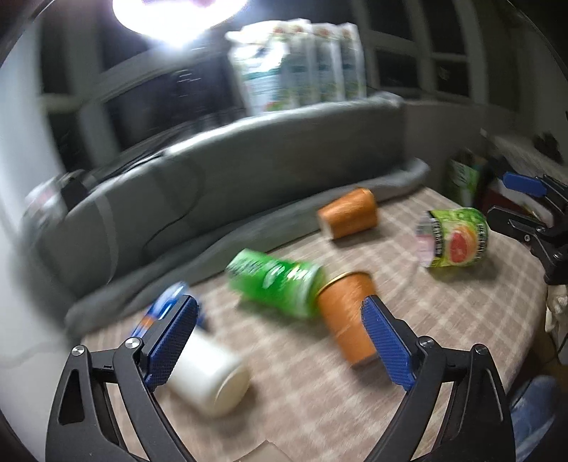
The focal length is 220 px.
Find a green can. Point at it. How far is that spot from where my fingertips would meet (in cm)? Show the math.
Where the fingertips would meet: at (279, 293), depth ≈ 13.1 cm
Green can: at (288, 286), depth ≈ 22.8 cm
Ahead = object depth - fingertip depth = 22.8 - 13.1 = 9.7 cm
Right of the fingertips ≈ 0.9 cm
Down from the fingertips ≈ 1.8 cm
Distance = √(ahead² + right² + down²) = √(9.7² + 0.9² + 1.8²) = 9.9 cm
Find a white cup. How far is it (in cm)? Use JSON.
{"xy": [209, 376], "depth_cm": 15.1}
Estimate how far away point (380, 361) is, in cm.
18.7
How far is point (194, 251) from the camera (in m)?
0.329
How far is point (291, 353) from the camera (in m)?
0.221
